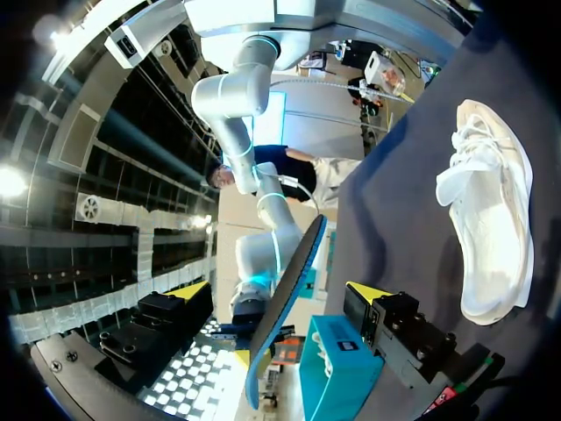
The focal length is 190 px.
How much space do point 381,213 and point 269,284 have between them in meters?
0.39

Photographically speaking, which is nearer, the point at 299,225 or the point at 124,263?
the point at 299,225

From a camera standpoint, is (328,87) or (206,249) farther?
(206,249)

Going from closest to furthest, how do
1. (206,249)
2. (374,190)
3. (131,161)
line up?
1. (374,190)
2. (131,161)
3. (206,249)

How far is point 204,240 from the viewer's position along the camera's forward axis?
7.73 m

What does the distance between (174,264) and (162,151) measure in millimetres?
4103

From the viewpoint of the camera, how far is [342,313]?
0.67 meters

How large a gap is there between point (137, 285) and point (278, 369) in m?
5.98

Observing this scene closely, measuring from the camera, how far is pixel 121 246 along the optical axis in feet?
12.13

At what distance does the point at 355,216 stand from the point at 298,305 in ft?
6.67

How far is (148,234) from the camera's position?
468.9 cm

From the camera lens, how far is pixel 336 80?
224.2 centimetres

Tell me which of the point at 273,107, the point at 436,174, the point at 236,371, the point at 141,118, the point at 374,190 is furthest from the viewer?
the point at 236,371

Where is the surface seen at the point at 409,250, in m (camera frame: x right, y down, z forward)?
(0.300, 0.081, 0.342)

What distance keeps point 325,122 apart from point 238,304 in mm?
2503

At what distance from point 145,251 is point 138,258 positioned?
347 millimetres

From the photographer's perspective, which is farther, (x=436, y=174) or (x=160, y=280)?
(x=160, y=280)

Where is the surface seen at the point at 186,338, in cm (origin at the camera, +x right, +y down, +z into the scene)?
(-4.3, 5.8, 6.4)

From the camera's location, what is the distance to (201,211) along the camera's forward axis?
737.6 cm

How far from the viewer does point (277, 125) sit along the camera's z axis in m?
1.68

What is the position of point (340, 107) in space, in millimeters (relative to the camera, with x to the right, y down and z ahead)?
(887, -1543, 2236)

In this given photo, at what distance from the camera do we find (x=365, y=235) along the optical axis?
1.980ft

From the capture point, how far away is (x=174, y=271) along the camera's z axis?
580.1 cm
